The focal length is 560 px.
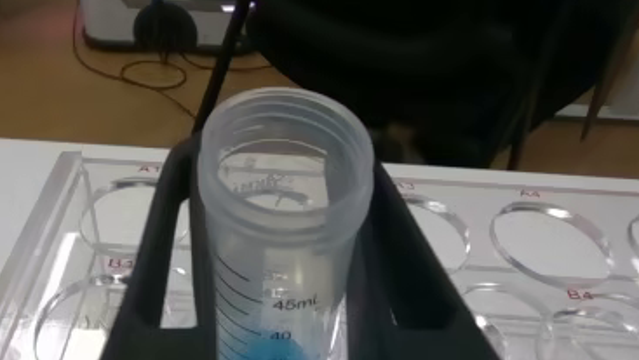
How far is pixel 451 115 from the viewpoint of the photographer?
2.903ft

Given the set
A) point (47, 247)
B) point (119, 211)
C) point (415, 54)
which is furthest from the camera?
point (415, 54)

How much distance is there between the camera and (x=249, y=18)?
99.9 centimetres

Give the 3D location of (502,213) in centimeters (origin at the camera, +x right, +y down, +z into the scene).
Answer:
(5.1, 0.9, 17.2)

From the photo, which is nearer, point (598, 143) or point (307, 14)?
point (307, 14)

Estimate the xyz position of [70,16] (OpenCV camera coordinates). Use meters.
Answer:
(-0.895, -0.593, 1.909)

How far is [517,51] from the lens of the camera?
2.632ft

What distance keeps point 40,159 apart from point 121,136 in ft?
4.011

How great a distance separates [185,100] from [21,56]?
59.7cm

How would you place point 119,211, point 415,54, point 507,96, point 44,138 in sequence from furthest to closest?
point 44,138 → point 507,96 → point 415,54 → point 119,211

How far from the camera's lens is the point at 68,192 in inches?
5.53

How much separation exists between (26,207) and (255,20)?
0.805 meters

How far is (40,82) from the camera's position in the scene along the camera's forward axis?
5.146 ft

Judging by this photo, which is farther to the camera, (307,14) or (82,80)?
(82,80)

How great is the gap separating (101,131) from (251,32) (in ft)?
2.066

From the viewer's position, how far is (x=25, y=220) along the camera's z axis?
0.224 meters

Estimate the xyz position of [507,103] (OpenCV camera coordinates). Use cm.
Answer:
(26.7, -11.1, 87.1)

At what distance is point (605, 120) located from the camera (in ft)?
5.622

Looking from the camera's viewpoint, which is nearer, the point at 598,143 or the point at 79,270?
the point at 79,270

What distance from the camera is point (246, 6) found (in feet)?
3.548

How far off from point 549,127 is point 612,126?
183 millimetres

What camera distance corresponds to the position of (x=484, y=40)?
760mm

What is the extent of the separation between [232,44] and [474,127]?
50.5 centimetres
